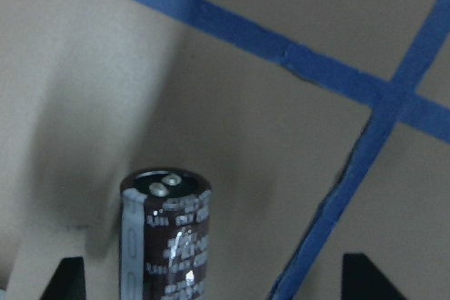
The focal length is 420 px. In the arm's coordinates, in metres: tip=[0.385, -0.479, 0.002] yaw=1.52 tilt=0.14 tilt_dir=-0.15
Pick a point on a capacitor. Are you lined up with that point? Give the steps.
Capacitor: at (165, 200)
Spot straight below the gripper: (209, 260)
Offset right in the image ~ -0.015 m
Offset up in the image ~ 0.037 m
Image right, in the arm's axes = (cos(yaw), sin(yaw)) = (cos(1.52), sin(1.52)) = (0.051, 0.999)
Image up, in the arm's axes = (-sin(yaw), cos(yaw)) = (-0.999, 0.051)
Move = offset right * image right + offset up * image up = -0.015 * (0.051, 0.999) + 0.037 * (-0.999, 0.051) = (-0.038, -0.013) m
Target = tip + move = (0.385, -0.479) + (-0.038, -0.013) = (0.347, -0.492) m
Distance to move = sqrt((-0.038)**2 + (-0.013)**2) = 0.040 m
Lined up (within 0.02 m)? 0.040 >= 0.02, so no
